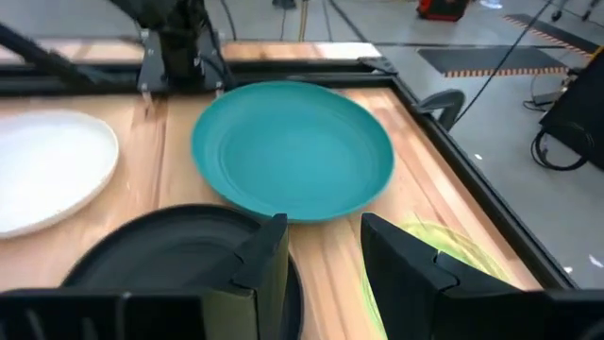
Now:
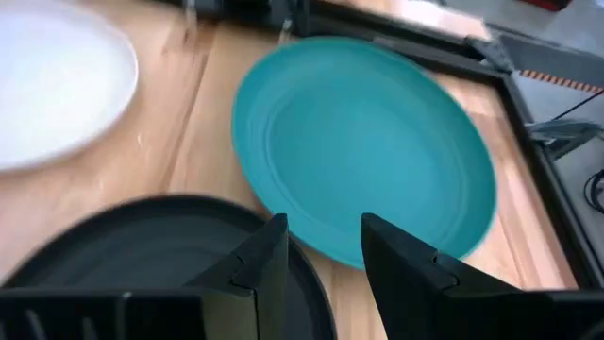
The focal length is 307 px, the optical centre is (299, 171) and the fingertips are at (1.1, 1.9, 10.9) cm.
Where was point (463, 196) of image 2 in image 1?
[375, 162]
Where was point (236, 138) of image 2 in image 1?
[199, 167]
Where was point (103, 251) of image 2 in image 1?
[121, 259]
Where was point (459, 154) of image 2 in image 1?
[365, 136]
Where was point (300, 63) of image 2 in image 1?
[234, 107]
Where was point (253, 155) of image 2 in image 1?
[213, 174]
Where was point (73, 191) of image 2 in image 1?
[88, 231]
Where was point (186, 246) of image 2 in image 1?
[181, 242]
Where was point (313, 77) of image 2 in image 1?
[246, 114]
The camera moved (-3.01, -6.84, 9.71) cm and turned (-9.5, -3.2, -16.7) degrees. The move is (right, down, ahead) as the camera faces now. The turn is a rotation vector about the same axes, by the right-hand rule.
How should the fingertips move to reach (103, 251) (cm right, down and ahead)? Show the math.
In image 1: (121, 259)
Lens distortion: small
Without the rotation = (121, 259) rotated by (9.5, 3.2, 16.7) degrees = (137, 156)
Disparity in y = 156 - 251 = -95 px
Pixels from centre = 156 - 171 = -15 px
Depth = (focal length × move down - pixels from centre × move ahead) / disparity = (307 × (-6.84) - (-15) × 9.71) / (-95) = (-2099.88 - (-145.65)) / (-95) = -1954.23 / (-95) = 20.6 cm
Right of the camera ≈ -13.4 cm
Down from the camera ≈ 5.4 cm
From the fingertips = (right, down, depth) - fingertips = (-13.4, 5.4, 20.6) - (1.1, 1.9, 10.9) = (-14.5, 3.5, 9.7) cm
Between the fingers? no
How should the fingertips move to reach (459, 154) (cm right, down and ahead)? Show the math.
In image 1: (365, 136)
Lens distortion: small
Without the rotation = (365, 136) rotated by (9.5, 3.2, 16.7) degrees = (400, 107)
Disparity in x = 400 - 459 = -59 px
Pixels from centre = 400 - 299 = 101 px
Depth = (focal length × move right - pixels from centre × move ahead) / disparity = (307 × (-3.01) - 101 × 9.71) / (-59) = (-924.07 - 980.71) / (-59) = -1904.78 / (-59) = 32.3 cm
Right of the camera = (x - centre x) × depth / focal length = (459 - 299) × 32.3 / 307 = 16.8 cm
Down from the camera = (y - centre y) × depth / focal length = (154 - 171) × 32.3 / 307 = -1.8 cm
From the fingertips = (right, down, depth) - fingertips = (16.8, -1.8, 32.3) - (1.1, 1.9, 10.9) = (15.7, -3.7, 21.4) cm
Between the fingers? no
